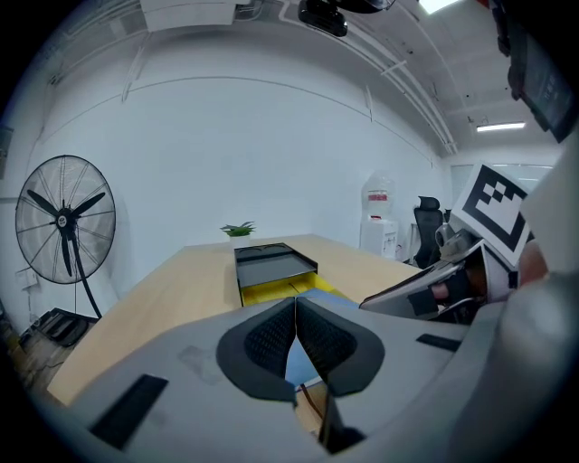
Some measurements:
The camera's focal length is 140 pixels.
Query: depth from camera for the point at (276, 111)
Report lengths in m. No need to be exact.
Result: 0.87 m.
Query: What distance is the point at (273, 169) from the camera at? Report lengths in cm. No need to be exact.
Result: 95 cm.
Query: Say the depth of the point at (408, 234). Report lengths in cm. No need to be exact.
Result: 186 cm.
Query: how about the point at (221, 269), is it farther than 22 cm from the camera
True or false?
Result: True.
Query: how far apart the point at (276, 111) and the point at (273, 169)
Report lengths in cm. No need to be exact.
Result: 50 cm.
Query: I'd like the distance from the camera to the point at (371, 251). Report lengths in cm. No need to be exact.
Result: 126 cm.
